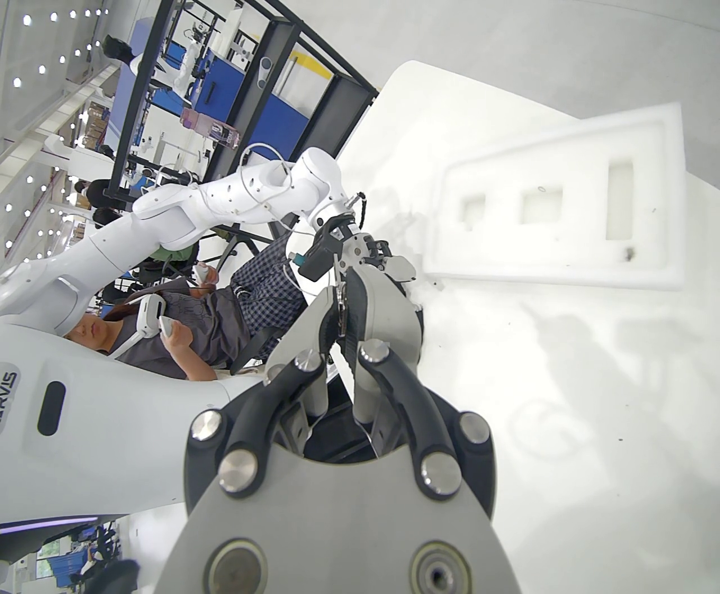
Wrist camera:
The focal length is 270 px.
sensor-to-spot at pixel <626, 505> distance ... 10 inches
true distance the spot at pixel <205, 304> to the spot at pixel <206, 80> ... 54 inches
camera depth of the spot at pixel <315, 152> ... 17 inches
